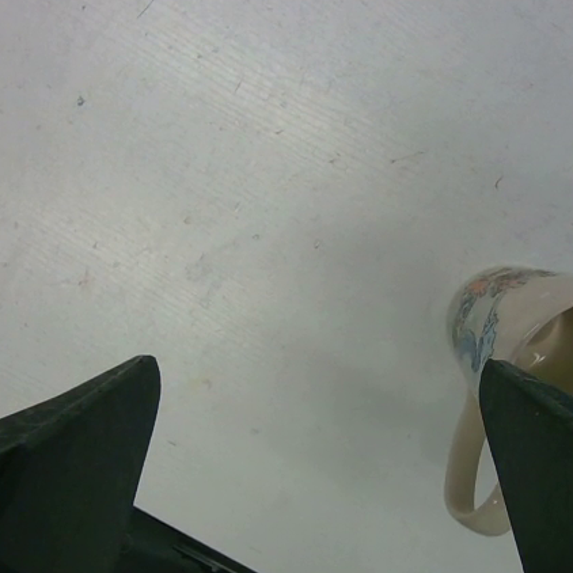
Q: Which side edge of the frame is the handle at (488, 519) farthest from: right or left?
A: left
Q: Seen from the wrist camera, if a straight sideways move brings the gripper against the handle at (488, 519), which side of the handle at (488, 519), right or left, gets touched?
A: left
